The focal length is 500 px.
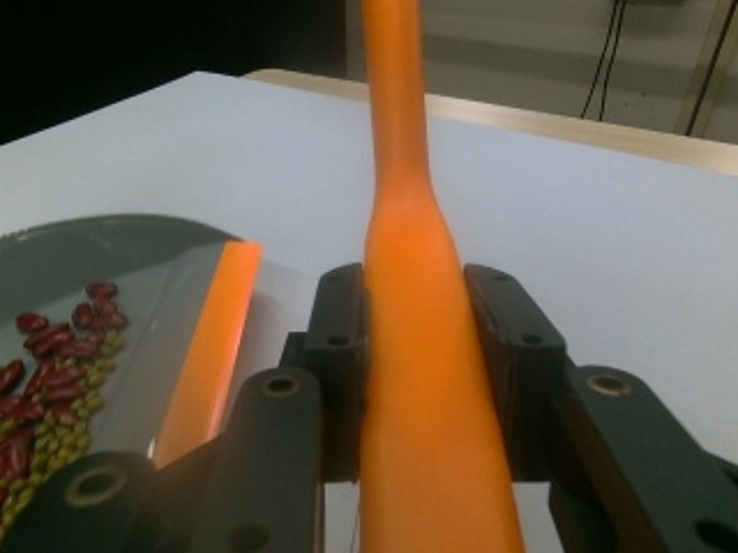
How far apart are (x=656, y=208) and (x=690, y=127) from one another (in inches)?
47.66

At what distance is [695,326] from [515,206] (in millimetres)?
119

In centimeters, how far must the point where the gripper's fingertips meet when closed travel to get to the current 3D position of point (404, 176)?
6.1

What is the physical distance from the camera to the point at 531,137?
0.377m

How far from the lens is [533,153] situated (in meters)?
0.355

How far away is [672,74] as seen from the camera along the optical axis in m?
1.211

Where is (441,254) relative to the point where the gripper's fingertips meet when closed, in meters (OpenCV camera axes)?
(0.008, -0.011, 0.005)

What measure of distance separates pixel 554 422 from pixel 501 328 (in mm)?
16

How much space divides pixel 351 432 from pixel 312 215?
23.9cm

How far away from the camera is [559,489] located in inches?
2.89

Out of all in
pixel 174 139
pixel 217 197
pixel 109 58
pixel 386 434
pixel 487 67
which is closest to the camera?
pixel 386 434

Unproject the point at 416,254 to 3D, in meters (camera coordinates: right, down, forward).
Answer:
(0.011, -0.005, 0.116)

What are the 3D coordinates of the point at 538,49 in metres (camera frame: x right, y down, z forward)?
(0.443, -0.593, 1.301)

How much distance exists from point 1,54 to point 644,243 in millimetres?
818

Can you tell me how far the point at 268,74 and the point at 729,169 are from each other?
48.2cm

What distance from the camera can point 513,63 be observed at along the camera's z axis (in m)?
1.349

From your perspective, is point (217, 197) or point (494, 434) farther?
point (217, 197)

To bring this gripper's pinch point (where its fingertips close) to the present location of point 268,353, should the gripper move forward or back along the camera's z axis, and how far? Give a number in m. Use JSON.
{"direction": "forward", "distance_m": 0.106}

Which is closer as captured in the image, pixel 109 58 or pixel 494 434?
pixel 494 434

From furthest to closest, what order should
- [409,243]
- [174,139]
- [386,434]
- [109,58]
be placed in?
[109,58] > [174,139] > [409,243] > [386,434]

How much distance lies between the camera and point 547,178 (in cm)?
32.6

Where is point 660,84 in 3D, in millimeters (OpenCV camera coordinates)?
(722, -476, 1230)

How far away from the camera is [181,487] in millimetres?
62

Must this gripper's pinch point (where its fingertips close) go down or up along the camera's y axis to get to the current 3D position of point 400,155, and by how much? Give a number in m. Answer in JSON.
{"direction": "up", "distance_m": 0.045}

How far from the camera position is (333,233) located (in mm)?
290

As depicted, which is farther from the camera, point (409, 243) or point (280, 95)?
point (280, 95)

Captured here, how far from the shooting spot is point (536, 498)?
160 millimetres
